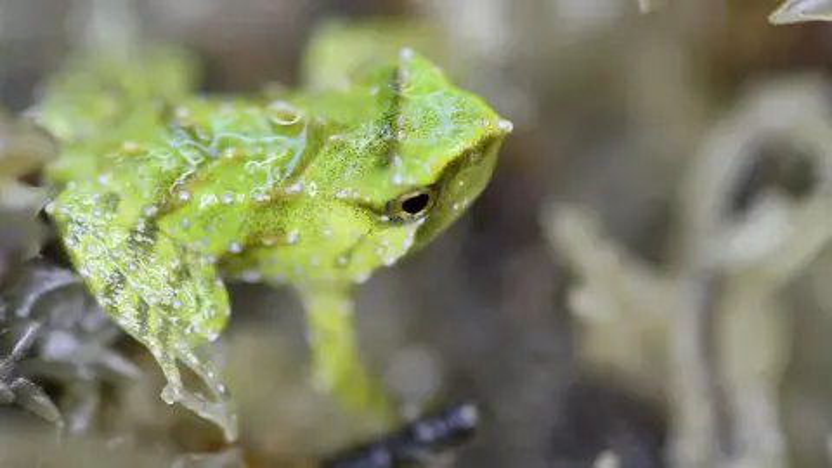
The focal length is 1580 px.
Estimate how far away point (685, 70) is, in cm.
8.5
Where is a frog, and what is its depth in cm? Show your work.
Position in the image: (257, 200)
Edge pixels: (52, 217), (489, 179)
Span in the image = √((489 - 52)² + (217 - 179)²) = 439 px
True span ≈ 1.7 cm
Distance from the camera = focal length × true span / span in the image = 1580 × 1.7 / 439 = 6.1 cm
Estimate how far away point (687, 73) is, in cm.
8.6
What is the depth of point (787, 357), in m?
0.077
